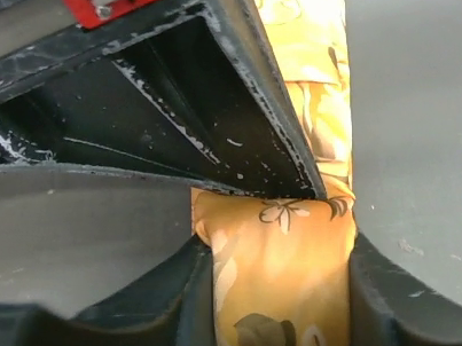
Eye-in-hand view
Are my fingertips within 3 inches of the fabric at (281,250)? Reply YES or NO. YES
